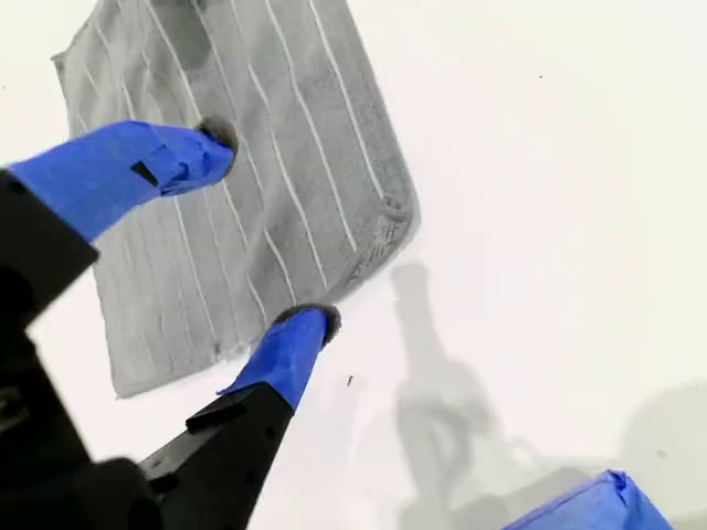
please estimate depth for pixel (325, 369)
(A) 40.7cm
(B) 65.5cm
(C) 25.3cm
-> C
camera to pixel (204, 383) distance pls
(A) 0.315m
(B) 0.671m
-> A
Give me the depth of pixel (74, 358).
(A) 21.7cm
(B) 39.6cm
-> B
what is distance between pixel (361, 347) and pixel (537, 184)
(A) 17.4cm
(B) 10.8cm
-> B
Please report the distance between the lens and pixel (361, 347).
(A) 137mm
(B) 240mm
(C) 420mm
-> B
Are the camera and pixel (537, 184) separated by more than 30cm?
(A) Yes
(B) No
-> B
